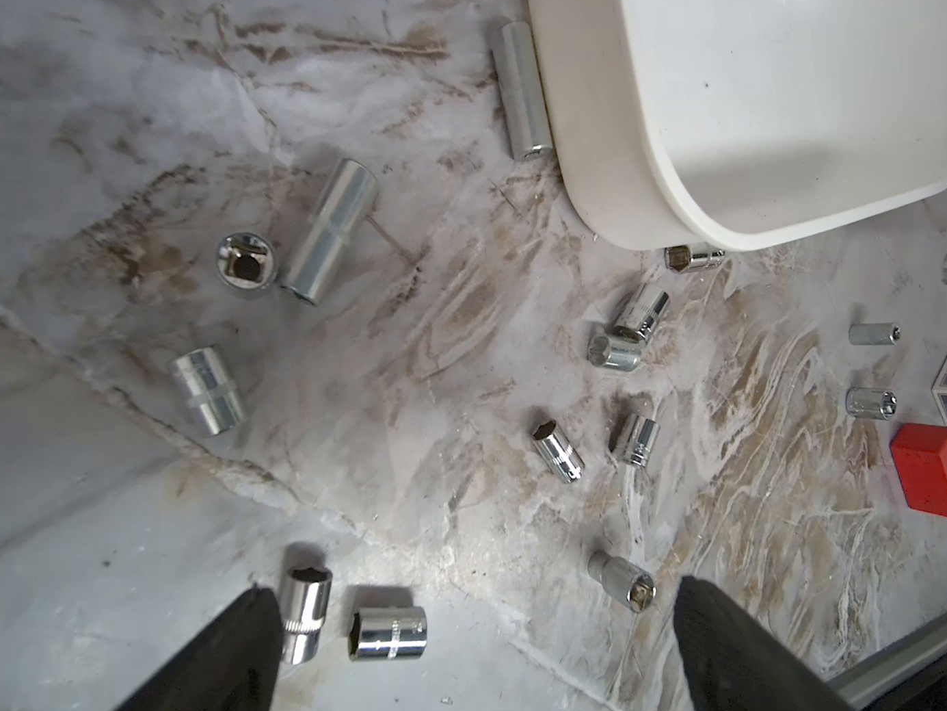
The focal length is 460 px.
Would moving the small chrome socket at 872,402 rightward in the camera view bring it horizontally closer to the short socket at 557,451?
No.

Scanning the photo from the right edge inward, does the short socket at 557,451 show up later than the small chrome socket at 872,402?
Yes.

